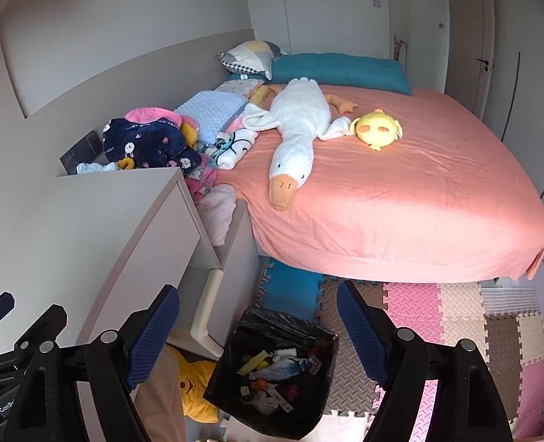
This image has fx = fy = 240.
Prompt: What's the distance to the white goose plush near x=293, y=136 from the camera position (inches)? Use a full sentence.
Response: The depth of the white goose plush near x=293, y=136 is 32.7 inches.

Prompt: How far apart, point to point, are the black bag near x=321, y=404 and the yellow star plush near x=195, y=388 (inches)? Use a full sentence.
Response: As the crow flies, the black bag near x=321, y=404 to the yellow star plush near x=195, y=388 is 17.8 inches.

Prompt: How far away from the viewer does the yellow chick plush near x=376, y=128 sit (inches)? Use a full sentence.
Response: Along the camera's viewing axis, the yellow chick plush near x=376, y=128 is 34.4 inches out.

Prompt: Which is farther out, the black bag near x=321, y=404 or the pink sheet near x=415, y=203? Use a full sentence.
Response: Ranking the black bag near x=321, y=404 and the pink sheet near x=415, y=203 by depth, the farther comes out as the pink sheet.

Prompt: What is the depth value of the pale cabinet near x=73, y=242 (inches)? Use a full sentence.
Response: By my estimate, the pale cabinet near x=73, y=242 is 11.9 inches from the camera.

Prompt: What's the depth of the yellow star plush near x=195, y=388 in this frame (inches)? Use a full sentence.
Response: From the viewpoint of this photo, the yellow star plush near x=195, y=388 is 27.1 inches away.

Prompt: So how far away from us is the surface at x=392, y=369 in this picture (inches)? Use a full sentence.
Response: The photo places the surface at x=392, y=369 at a depth of 2.6 inches.

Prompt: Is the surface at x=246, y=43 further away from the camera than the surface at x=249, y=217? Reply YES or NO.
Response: YES

